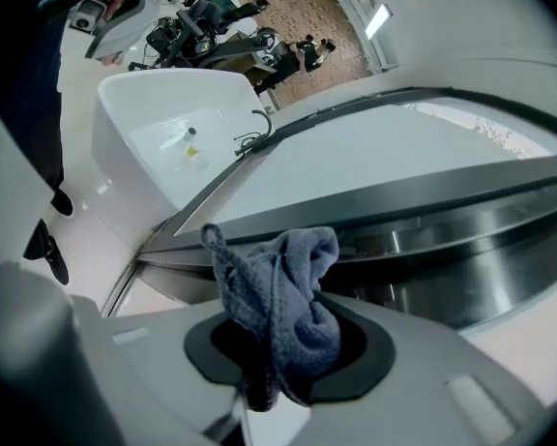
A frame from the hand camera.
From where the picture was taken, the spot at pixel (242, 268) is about 8 centimeters away.
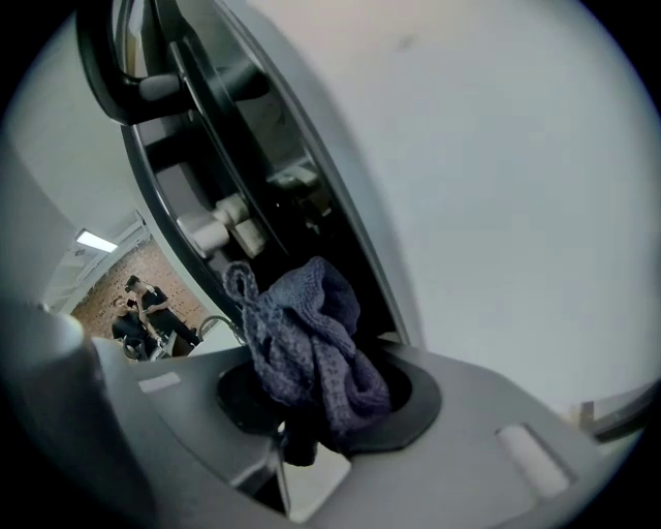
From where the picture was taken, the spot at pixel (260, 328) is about 8 centimeters away.
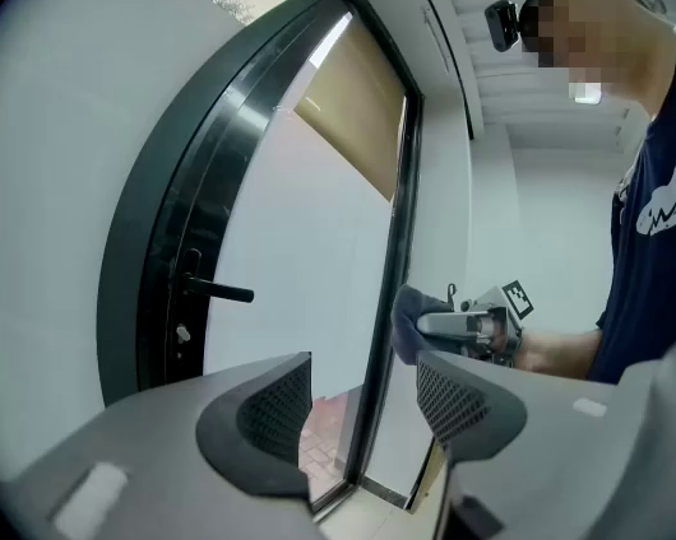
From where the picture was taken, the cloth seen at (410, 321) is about 21 centimeters away.
